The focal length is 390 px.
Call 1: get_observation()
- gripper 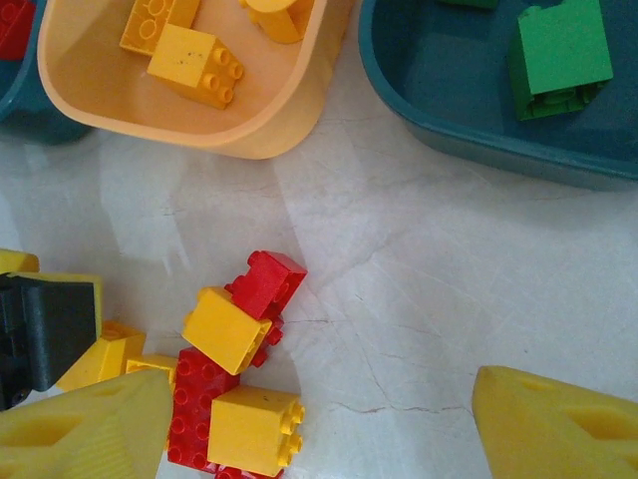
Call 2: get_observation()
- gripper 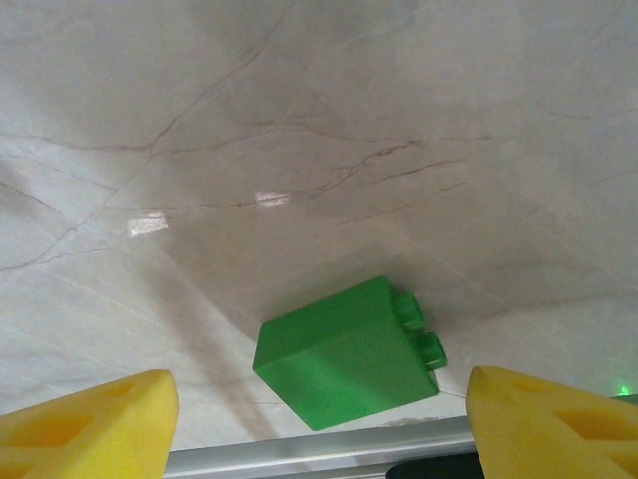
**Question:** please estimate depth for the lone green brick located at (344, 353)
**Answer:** About 94 mm.

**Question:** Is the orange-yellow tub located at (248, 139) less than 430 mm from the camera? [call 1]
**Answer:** Yes.

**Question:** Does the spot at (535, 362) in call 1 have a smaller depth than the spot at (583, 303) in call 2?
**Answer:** No.

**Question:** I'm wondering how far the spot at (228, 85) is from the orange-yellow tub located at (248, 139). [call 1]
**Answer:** About 82 mm.

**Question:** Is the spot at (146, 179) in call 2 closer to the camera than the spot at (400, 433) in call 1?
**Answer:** Yes.

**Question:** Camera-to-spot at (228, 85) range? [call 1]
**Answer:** About 243 mm.

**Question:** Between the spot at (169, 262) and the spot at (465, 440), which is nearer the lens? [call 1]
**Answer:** The spot at (465, 440).

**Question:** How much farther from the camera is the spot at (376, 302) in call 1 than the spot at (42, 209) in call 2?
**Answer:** 124 mm.

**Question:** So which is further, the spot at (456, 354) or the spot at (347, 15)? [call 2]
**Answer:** The spot at (456, 354).

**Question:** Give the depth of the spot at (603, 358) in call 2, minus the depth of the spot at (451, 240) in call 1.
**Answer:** -94 mm.

